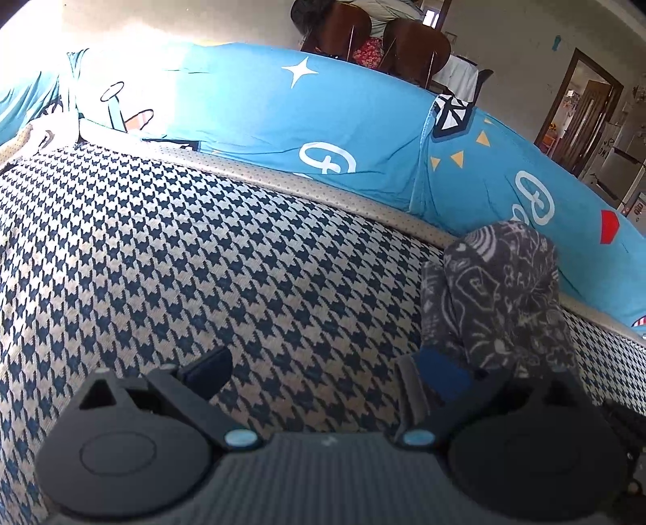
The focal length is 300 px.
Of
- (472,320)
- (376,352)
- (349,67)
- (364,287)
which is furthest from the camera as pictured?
(349,67)

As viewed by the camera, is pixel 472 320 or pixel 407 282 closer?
pixel 472 320

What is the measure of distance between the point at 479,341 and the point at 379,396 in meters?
0.086

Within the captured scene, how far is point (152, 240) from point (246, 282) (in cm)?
11.1

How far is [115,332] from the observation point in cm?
19.2

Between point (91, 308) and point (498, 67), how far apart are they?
13.950 ft

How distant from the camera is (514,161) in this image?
1.073ft

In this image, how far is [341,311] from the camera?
0.261 metres

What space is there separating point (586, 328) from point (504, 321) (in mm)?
297

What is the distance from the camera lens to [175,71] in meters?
0.335

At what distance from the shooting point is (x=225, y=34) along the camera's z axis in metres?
0.926

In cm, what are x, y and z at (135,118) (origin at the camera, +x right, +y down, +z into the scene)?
(-32.5, -26.8, 37.4)

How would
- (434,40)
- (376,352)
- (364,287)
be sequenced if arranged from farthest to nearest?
(434,40)
(364,287)
(376,352)

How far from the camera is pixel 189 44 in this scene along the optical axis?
0.319 m

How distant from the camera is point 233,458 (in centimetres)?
5.2

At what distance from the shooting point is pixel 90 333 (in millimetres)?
182

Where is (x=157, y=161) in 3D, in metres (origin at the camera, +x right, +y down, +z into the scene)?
(-0.244, -0.167, 0.353)

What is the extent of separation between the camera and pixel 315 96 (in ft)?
1.103

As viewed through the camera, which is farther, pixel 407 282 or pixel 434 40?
pixel 434 40

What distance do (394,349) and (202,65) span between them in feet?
1.475

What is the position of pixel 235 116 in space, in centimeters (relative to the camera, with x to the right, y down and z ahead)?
(-12.9, -22.5, 35.9)

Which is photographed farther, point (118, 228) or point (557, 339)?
point (118, 228)

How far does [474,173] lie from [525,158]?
8.6 cm
